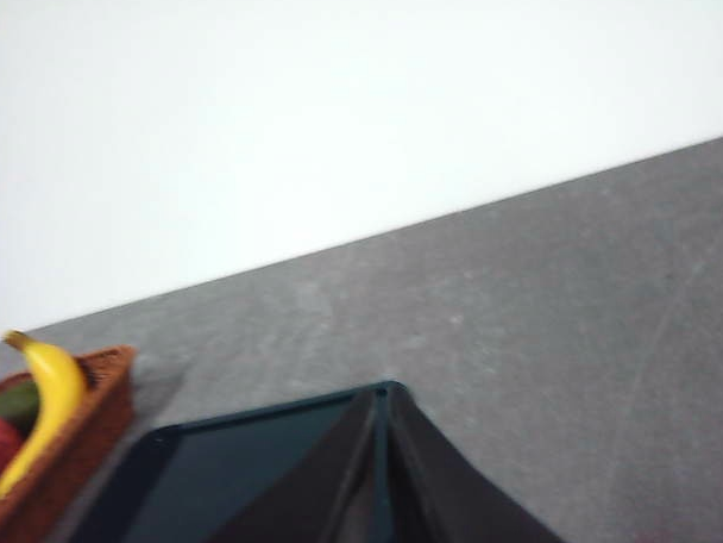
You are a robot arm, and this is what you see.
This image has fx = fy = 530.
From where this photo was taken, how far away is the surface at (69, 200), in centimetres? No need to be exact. The depth is 80 centimetres.
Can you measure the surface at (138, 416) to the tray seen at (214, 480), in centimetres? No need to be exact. 18 centimetres
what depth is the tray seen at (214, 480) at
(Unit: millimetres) Around 424 millimetres.
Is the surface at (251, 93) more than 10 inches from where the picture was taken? yes
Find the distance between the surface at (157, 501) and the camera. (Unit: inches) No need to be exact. 17 inches from the camera.
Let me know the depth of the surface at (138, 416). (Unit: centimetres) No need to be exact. 56 centimetres or so.
